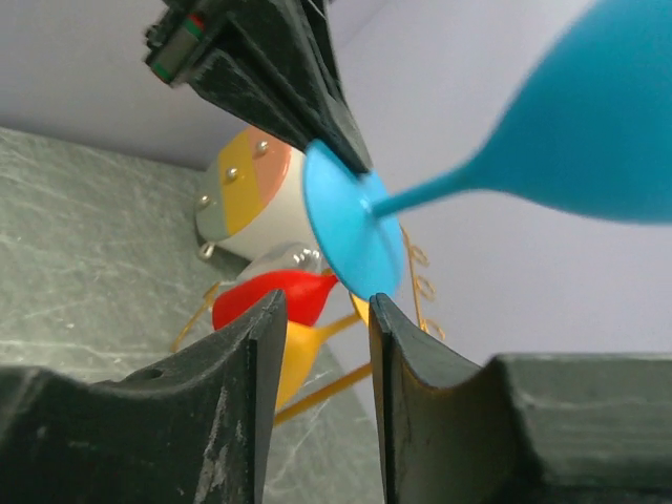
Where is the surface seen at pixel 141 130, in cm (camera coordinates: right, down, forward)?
(-37.0, -21.6, 74.9)

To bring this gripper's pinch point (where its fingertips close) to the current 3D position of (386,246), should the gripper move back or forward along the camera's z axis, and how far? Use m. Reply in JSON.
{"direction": "forward", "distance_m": 0.032}

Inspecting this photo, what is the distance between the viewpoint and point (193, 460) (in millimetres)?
62

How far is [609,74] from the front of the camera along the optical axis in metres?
0.109

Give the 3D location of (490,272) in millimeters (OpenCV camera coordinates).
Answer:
(261, 42, 733)

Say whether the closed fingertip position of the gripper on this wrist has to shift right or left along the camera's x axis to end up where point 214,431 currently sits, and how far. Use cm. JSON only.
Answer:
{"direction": "left", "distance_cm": 1.9}

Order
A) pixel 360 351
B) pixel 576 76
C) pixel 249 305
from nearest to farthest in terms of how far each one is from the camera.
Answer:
pixel 576 76 → pixel 249 305 → pixel 360 351

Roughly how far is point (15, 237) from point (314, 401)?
415mm

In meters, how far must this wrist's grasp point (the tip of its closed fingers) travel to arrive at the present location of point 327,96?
0.080

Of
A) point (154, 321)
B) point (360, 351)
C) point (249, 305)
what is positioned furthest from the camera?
point (360, 351)

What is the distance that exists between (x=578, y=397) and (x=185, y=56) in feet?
0.567

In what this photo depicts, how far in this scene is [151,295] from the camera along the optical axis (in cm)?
59.5

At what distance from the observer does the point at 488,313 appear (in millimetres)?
734

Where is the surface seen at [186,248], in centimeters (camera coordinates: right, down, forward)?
(-27.2, -0.1, 71.3)

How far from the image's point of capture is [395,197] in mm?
174

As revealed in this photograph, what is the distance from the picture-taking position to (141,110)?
711 mm

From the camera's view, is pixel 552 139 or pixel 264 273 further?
pixel 264 273

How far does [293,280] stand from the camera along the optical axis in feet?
1.284

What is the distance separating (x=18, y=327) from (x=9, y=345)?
0.076ft

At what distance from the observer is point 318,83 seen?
0.158 m

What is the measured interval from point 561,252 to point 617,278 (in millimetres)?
90

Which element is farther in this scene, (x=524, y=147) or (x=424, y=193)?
(x=424, y=193)

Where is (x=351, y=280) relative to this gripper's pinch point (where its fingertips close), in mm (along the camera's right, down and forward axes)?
(6, -5, 9)

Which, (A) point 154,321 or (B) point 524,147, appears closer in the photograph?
(B) point 524,147

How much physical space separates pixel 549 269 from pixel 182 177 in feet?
2.323

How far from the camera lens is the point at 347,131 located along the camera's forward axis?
0.171m

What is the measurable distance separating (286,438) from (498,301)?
0.423 metres
